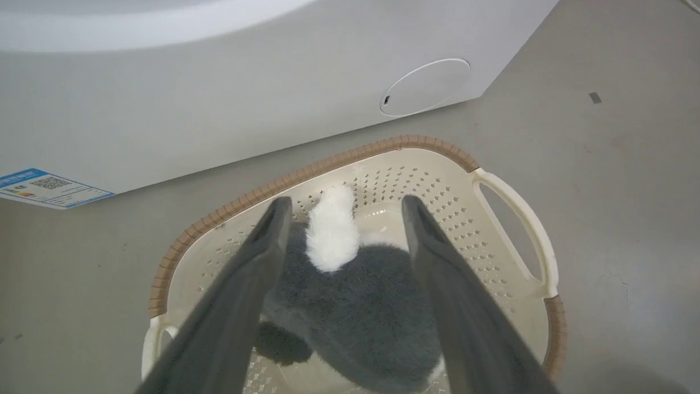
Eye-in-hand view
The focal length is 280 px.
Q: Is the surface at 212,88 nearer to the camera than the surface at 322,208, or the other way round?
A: The surface at 212,88.
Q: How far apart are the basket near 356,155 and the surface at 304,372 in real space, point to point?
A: 26.6 centimeters or so.
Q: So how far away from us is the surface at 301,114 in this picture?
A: It's about 32.1 centimeters away.
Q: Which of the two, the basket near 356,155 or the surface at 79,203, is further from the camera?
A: The surface at 79,203, it's more distant.
